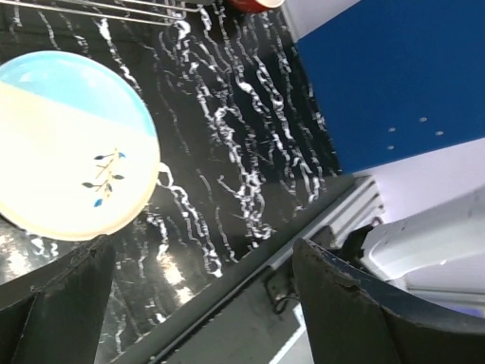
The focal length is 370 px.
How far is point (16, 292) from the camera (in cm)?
8.5
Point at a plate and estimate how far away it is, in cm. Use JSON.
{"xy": [60, 141], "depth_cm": 40.0}
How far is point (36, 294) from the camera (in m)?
0.084
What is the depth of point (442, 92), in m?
0.587
